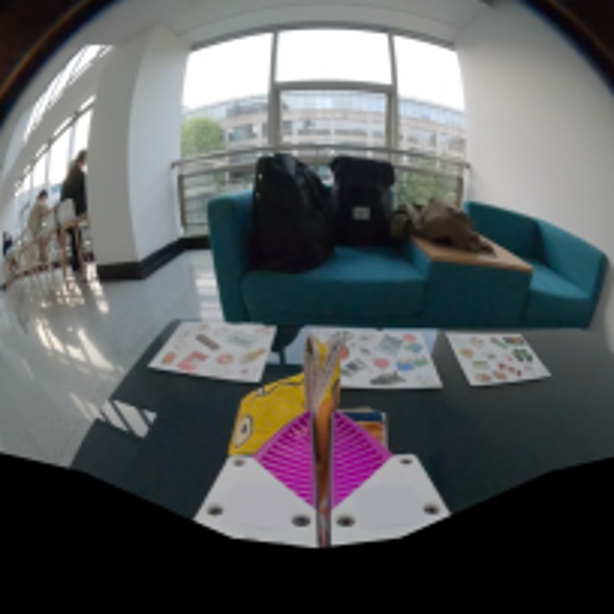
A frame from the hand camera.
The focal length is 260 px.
<question>What's the depth to the spot at (431, 139), in cm? Roughly is fine. Leave out the unit.</question>
<answer>210</answer>
<question>In this photo, does the spot at (440, 480) lie less than 17 centimetres from the point the shot was taken from?</question>
<answer>No.</answer>
<question>Where along the depth axis is the spot at (371, 176), counting from the camera, in cm? Roughly is fine. Leave out the unit.</question>
<answer>108</answer>
<question>Estimate the distance between the camera and the spot at (209, 341). In cm, please. Roughly is fine. Leave out the unit.</question>
<answer>47</answer>
<question>At what distance from the camera does the spot at (407, 377) appear, in cm? Roughly is fine. Leave out the unit.</question>
<answer>37</answer>
<question>i need the depth for the spot at (191, 507)
In cm, please. Roughly is fine. Leave out the unit.</question>
<answer>19</answer>
<question>From the spot at (362, 182), how far is the spot at (407, 377), in cm? Roughly is fine. Leave out the unit.</question>
<answer>98</answer>
